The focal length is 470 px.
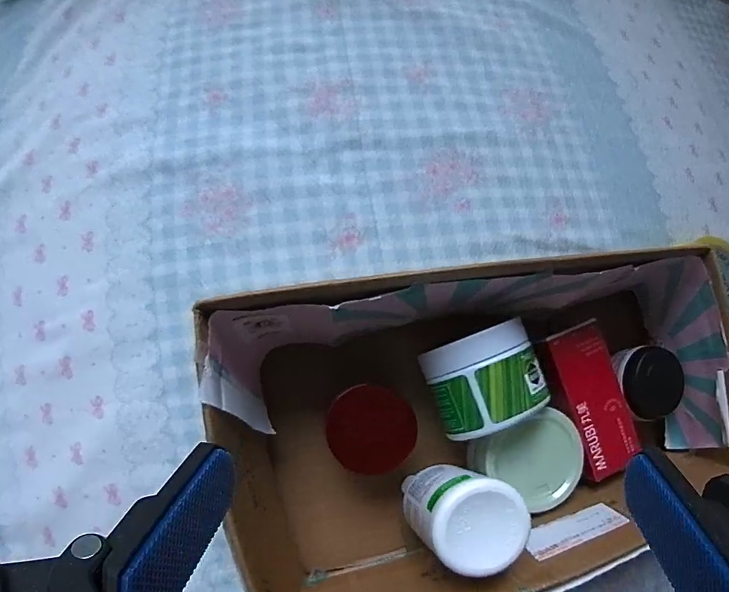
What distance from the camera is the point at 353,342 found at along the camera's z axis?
302mm

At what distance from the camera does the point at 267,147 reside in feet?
1.10

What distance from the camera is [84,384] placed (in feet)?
0.93

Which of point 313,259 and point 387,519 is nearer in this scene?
point 387,519

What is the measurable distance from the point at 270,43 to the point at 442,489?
36.8 cm

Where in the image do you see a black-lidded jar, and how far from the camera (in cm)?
(654,380), 27.1 cm

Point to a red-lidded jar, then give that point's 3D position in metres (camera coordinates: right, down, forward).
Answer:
(372, 429), at (0.003, 0.075, 0.256)

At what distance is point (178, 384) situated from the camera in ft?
0.96

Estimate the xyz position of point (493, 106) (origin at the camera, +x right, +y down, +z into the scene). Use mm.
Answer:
(104, -162, 360)

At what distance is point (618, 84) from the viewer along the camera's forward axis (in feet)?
1.26

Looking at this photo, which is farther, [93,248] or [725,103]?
[725,103]

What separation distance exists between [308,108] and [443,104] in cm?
10.9

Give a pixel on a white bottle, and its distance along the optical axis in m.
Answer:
(470, 519), 0.189 m

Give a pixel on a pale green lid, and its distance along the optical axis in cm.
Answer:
(530, 467), 26.2 cm

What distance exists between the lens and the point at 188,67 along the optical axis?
34.7 cm

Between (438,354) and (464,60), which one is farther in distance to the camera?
(464,60)

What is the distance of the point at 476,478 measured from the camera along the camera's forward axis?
20.0cm

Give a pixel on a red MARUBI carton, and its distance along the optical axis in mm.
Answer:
(590, 406), 271 mm

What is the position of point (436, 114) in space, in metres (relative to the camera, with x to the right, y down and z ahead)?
(0.054, -0.147, 0.353)

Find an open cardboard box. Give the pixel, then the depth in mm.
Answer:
(281, 580), 215 mm

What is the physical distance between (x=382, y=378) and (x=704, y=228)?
33.9cm

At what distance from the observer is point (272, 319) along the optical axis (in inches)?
9.34

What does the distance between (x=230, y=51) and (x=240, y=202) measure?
150mm
